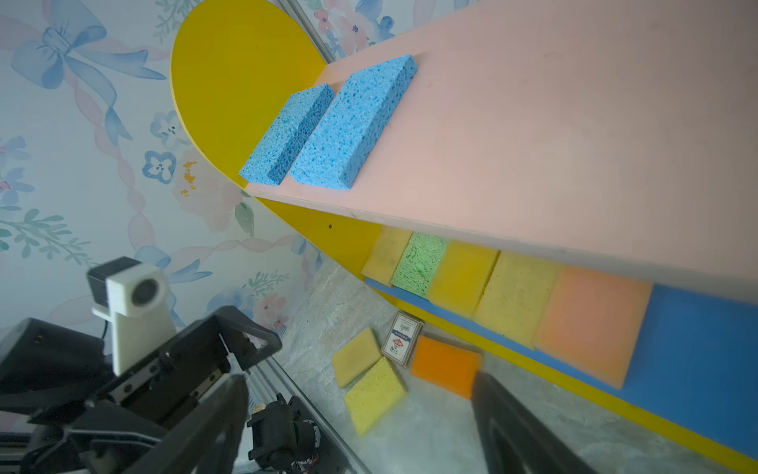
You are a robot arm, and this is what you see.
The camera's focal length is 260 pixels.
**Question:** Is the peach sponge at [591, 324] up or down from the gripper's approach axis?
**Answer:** down

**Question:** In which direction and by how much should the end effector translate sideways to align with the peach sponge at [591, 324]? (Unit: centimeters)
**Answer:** right 23.3 cm

